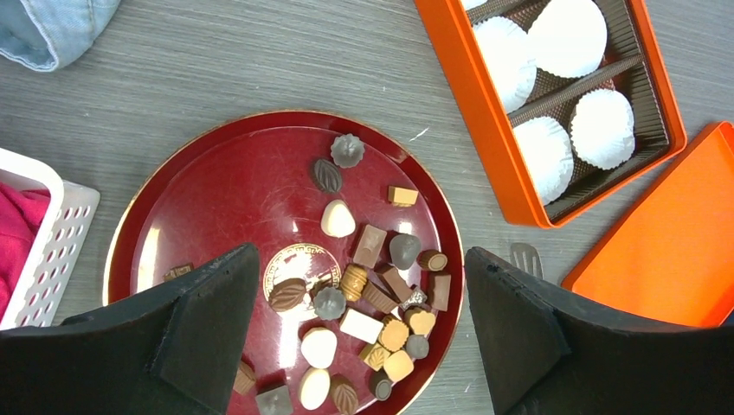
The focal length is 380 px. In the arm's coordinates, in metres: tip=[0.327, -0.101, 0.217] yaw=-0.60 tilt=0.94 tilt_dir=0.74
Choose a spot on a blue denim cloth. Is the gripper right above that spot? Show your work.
Blue denim cloth: pixel (49, 28)
Where the gripper would land: (300, 235)
Gap right in the picture ~ -0.176 m
Gap up in the picture ~ 0.146 m
Picture right, in the arm's axes = (cos(yaw), sin(yaw)) = (cos(-0.60), sin(-0.60)) = (0.825, -0.565)
Picture up, in the arm's axes = (-sin(yaw), cos(yaw)) = (0.565, 0.825)
Move = gap right * picture right + gap up * picture up = -0.176 * (0.825, -0.565) + 0.146 * (0.565, 0.825) = (-0.063, 0.220) m
Goal = tip + move = (0.327, -0.101) + (-0.063, 0.220) = (0.264, 0.119) m
Distance to move = sqrt((-0.063)**2 + 0.220**2) = 0.229 m
Lined up (within 0.02 m)? 0.229 >= 0.02, so no
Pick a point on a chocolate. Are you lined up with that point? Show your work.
Chocolate: pixel (373, 235)
Where the gripper would land: (300, 235)
Gap right in the picture ~ 0.063 m
Gap up in the picture ~ 0.000 m
Picture right, in the arm's axes = (cos(yaw), sin(yaw)) = (cos(-0.60), sin(-0.60)) = (0.825, -0.565)
Picture up, in the arm's axes = (-sin(yaw), cos(yaw)) = (0.565, 0.825)
Move = gap right * picture right + gap up * picture up = 0.063 * (0.825, -0.565) + 0.000 * (0.565, 0.825) = (0.052, -0.036) m
Goal = tip + move = (0.327, -0.101) + (0.052, -0.036) = (0.379, -0.137) m
Distance to move = sqrt(0.052**2 + (-0.036)**2) = 0.063 m
Lined up (within 0.02 m)? 0.063 >= 0.02, so no
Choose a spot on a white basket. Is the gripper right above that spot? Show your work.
White basket: pixel (26, 173)
Where the gripper would land: (300, 235)
Gap right in the picture ~ -0.167 m
Gap up in the picture ~ 0.041 m
Picture right, in the arm's axes = (cos(yaw), sin(yaw)) = (cos(-0.60), sin(-0.60)) = (0.825, -0.565)
Picture up, in the arm's axes = (-sin(yaw), cos(yaw)) = (0.565, 0.825)
Move = gap right * picture right + gap up * picture up = -0.167 * (0.825, -0.565) + 0.041 * (0.565, 0.825) = (-0.115, 0.128) m
Goal = tip + move = (0.327, -0.101) + (-0.115, 0.128) = (0.212, 0.027) m
Distance to move = sqrt((-0.115)**2 + 0.128**2) = 0.172 m
Lined up (within 0.02 m)? 0.172 >= 0.02, so no
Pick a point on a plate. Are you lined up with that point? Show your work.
Plate: pixel (230, 194)
Where the gripper would land: (300, 235)
Gap right in the picture ~ -0.060 m
Gap up in the picture ~ 0.036 m
Picture right, in the arm's axes = (cos(yaw), sin(yaw)) = (cos(-0.60), sin(-0.60)) = (0.825, -0.565)
Picture up, in the arm's axes = (-sin(yaw), cos(yaw)) = (0.565, 0.825)
Move = gap right * picture right + gap up * picture up = -0.060 * (0.825, -0.565) + 0.036 * (0.565, 0.825) = (-0.029, 0.064) m
Goal = tip + move = (0.327, -0.101) + (-0.029, 0.064) = (0.298, -0.037) m
Distance to move = sqrt((-0.029)**2 + 0.064**2) = 0.070 m
Lined up (within 0.02 m)? 0.070 >= 0.02, so no
